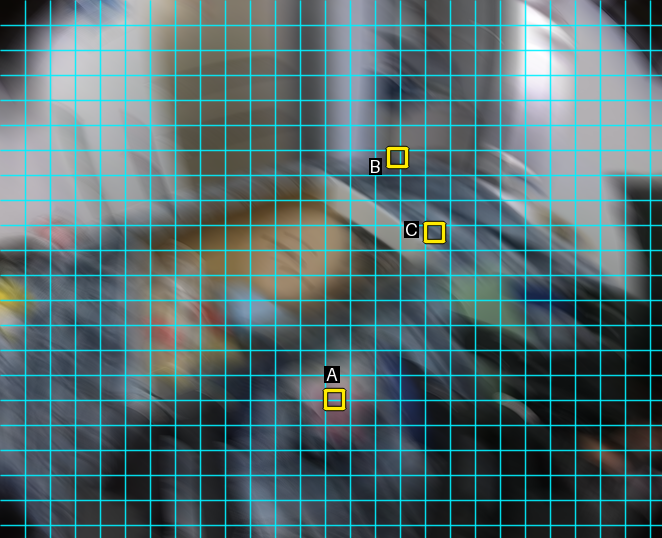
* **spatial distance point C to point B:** 1341 mm
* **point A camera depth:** 133 mm
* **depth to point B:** 1401 mm
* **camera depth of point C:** 288 mm
